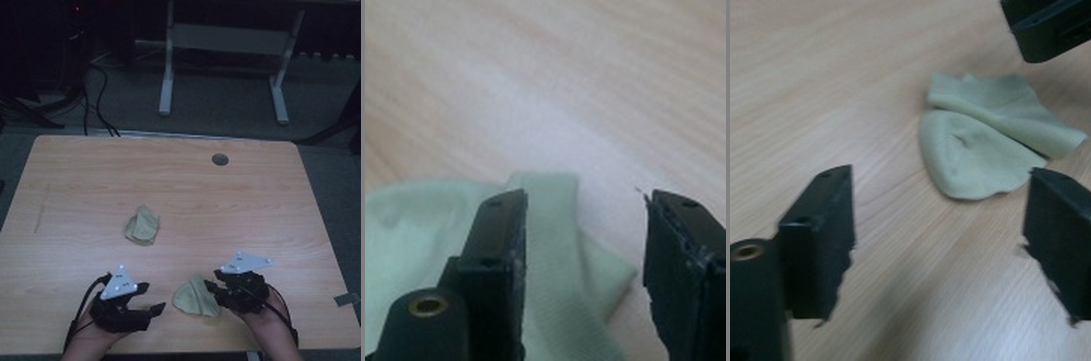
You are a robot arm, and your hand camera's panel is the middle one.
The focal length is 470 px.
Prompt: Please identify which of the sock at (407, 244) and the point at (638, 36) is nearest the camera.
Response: the sock at (407, 244)

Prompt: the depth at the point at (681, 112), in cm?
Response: about 18.8 centimeters

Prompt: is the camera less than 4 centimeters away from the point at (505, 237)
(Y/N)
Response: N

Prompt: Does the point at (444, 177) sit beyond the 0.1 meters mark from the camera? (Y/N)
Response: Y

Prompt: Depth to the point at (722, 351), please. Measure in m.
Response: about 0.075 meters

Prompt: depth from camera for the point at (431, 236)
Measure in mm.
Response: about 159 millimeters

